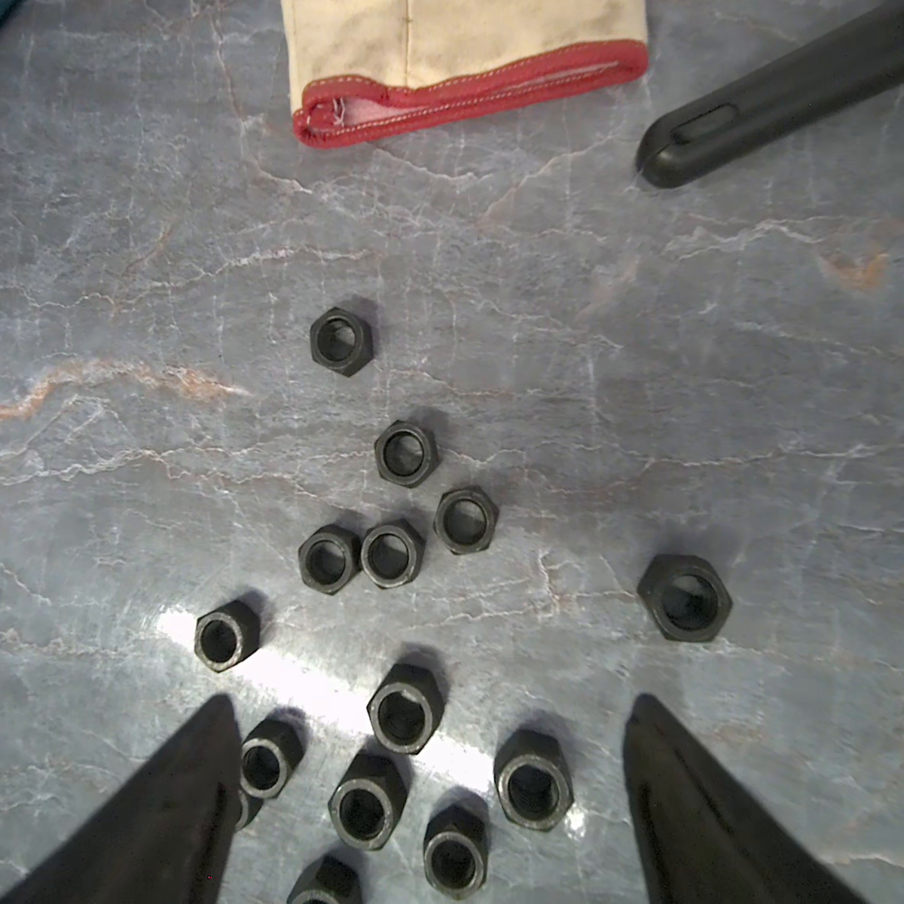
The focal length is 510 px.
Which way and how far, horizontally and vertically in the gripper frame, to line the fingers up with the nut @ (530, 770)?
Right: 3.6 cm, down: 8.2 cm.
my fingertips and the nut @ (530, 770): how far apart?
10.1 cm.
